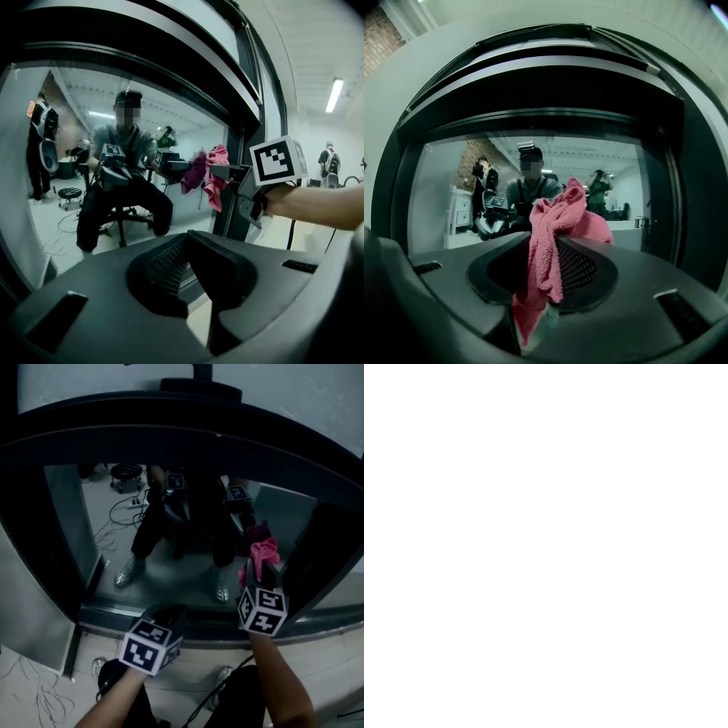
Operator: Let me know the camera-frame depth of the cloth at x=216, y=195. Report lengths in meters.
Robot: 0.246
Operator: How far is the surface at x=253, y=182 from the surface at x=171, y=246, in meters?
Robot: 0.158
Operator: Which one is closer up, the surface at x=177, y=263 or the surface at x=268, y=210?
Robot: surface at x=177, y=263
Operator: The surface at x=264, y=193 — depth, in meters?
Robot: 0.155
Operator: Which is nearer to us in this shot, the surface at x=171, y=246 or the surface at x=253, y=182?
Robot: surface at x=171, y=246
